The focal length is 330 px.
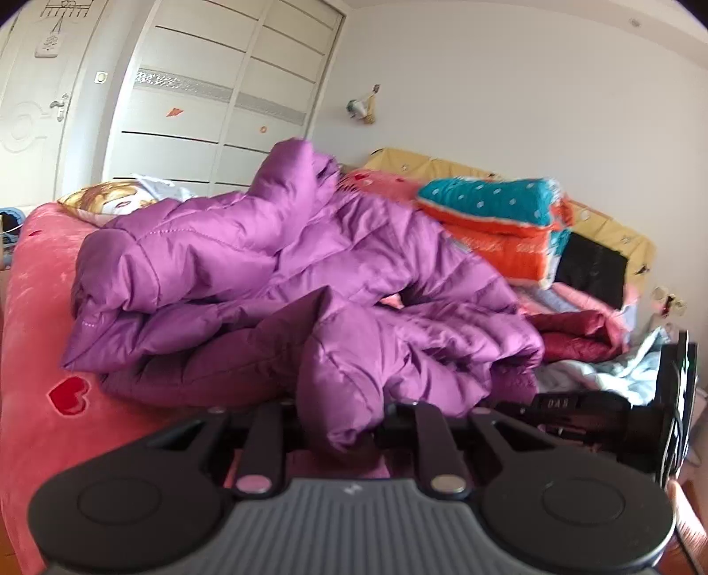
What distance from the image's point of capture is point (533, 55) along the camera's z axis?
1333 millimetres

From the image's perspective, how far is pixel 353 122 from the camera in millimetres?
2205

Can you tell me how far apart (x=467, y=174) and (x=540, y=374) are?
1.59 m

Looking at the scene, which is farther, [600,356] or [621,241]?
[621,241]

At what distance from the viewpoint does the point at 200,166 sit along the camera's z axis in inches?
76.84

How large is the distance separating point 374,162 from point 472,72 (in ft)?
3.04

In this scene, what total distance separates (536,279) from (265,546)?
4.337ft

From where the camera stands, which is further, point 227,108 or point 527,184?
point 227,108

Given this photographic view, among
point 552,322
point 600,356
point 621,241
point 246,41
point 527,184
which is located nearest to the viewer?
point 600,356

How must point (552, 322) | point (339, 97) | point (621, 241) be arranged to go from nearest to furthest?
point (552, 322), point (621, 241), point (339, 97)

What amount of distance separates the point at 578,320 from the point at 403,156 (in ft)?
5.96

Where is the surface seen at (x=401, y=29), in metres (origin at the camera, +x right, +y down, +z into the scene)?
(0.365, -2.107, 1.811)

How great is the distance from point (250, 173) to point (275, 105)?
1.871ft

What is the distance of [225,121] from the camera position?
6.295 ft

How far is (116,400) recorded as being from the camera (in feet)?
0.68

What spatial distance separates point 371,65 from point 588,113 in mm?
1598

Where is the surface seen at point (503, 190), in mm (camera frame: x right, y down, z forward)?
(592, -465, 1147)

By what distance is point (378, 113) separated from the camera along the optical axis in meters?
2.08

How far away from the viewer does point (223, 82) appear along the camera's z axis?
1.75 meters

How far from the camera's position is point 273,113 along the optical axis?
2167 millimetres

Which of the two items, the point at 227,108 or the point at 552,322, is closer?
the point at 552,322

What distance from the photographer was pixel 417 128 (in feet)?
6.33

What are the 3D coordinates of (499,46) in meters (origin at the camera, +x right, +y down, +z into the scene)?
(0.931, -1.667, 1.443)
